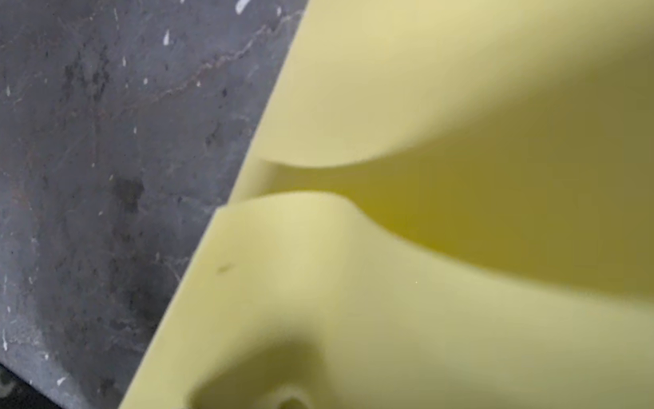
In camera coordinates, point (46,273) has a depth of 6.8 inches.
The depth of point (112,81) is 5.3 inches.
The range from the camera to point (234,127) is 4.2 inches.
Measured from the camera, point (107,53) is 5.4 inches away.
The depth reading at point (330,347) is 3.6 inches.
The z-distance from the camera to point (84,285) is 6.1 inches.
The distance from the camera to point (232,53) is 4.2 inches.
